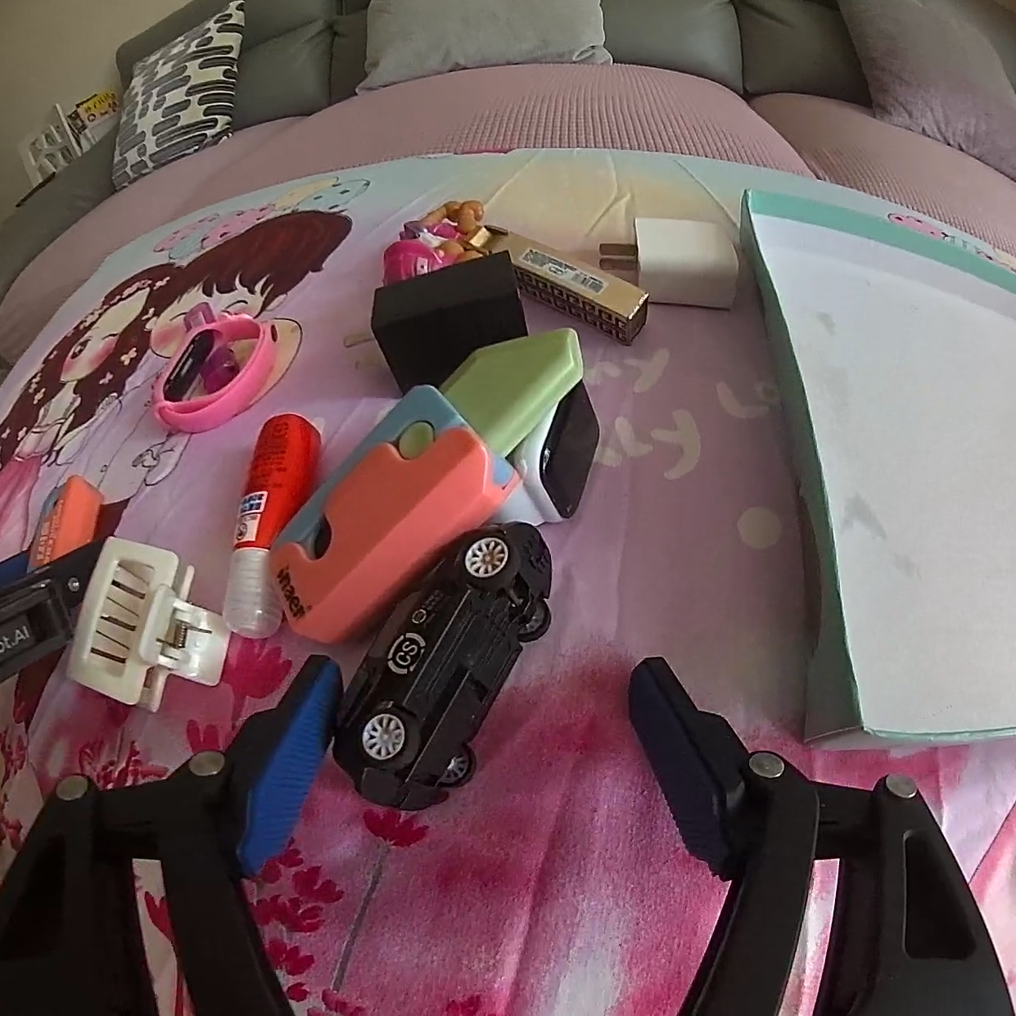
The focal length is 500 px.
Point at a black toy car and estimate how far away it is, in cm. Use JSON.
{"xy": [420, 696], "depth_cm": 9.9}
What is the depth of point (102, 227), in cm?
59.9
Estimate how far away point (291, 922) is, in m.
0.095
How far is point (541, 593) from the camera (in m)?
0.118
